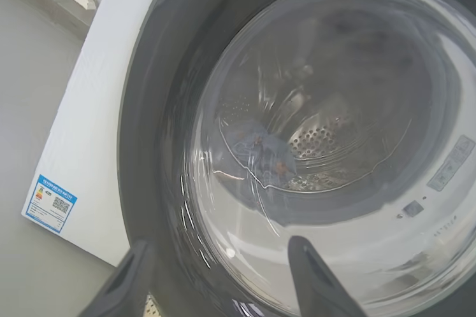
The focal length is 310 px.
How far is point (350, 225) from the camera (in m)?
0.493
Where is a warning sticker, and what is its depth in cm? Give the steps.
Pixel: (53, 202)
Opposite edges: (31, 194), (68, 214)
Apparent size = √((68 − 31)² + (214 − 194)²) = 42 px
True size ≈ 6.8 cm
Distance = focal length × true size / apparent size = 310 × 6.8 / 42 = 50.2 cm
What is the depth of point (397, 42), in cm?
35.1
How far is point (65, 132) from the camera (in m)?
0.435
